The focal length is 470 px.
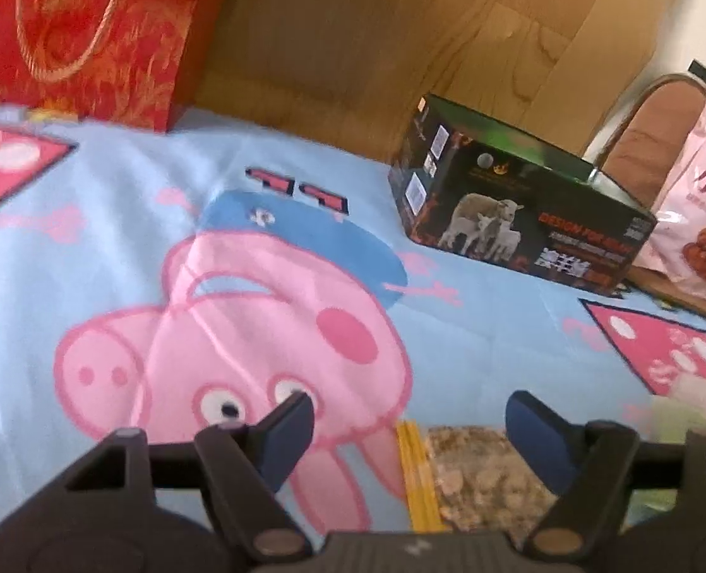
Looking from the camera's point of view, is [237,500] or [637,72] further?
[637,72]

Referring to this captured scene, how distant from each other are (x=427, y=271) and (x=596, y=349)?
0.132 metres

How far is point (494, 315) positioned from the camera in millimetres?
288

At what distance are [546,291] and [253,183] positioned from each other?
23.0cm

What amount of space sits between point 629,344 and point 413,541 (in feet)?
1.083

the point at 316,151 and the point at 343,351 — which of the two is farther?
the point at 316,151

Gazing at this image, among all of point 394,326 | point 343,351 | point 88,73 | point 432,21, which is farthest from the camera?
point 432,21

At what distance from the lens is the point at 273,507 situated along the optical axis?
7.0 cm

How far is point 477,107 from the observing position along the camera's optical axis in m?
0.450

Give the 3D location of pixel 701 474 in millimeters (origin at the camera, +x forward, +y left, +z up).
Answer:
(60, -60, -33)

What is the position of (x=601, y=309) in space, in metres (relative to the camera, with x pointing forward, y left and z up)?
(0.346, -0.201, -0.019)

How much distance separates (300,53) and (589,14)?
0.932 ft

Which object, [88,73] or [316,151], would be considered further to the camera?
[316,151]

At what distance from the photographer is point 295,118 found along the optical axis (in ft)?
1.440

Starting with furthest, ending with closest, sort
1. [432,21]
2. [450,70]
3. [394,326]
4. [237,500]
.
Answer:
[450,70] → [432,21] → [394,326] → [237,500]

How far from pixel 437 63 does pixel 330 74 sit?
104mm

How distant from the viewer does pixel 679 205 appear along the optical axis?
1.369 ft

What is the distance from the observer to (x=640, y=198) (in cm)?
48.6

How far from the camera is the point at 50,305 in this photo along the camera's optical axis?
7.00 inches

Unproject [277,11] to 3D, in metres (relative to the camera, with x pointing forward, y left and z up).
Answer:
(0.376, 0.077, 0.251)

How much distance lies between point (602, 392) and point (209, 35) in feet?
1.394

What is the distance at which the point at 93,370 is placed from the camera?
0.165m

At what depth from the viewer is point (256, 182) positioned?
320 mm
